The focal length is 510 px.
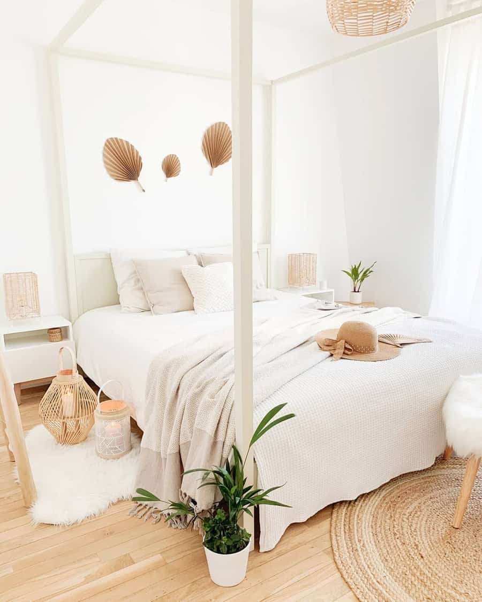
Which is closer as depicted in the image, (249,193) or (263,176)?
(249,193)

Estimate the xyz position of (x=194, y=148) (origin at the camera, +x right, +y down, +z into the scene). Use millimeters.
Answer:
(-371, -1210, 4082)

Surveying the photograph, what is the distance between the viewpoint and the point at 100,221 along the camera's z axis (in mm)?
3754

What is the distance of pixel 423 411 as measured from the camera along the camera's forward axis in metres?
2.33

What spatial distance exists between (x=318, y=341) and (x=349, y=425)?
569mm

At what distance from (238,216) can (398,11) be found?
1.59m

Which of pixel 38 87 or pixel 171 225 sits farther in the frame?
pixel 171 225

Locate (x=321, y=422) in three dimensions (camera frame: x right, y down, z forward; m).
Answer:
(0.32, 0.48, 2.04)

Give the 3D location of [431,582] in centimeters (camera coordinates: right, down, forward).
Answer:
(67, 98, 180)

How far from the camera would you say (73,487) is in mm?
2361

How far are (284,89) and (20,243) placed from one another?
254 centimetres

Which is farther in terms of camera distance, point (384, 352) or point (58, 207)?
point (58, 207)

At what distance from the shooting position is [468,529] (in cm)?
209

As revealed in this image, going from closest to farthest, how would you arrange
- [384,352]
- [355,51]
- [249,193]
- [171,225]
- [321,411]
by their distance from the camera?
[249,193] → [321,411] → [384,352] → [355,51] → [171,225]

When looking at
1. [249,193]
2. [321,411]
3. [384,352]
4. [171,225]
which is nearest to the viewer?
[249,193]

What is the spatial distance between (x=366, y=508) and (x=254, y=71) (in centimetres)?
340

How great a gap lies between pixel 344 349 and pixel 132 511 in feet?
3.98

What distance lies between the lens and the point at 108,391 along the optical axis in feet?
9.65

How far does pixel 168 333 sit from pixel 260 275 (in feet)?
4.82

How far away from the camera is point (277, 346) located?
8.30ft

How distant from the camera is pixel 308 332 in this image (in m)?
2.85

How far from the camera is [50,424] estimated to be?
2742 mm

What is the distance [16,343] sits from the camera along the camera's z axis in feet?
11.1
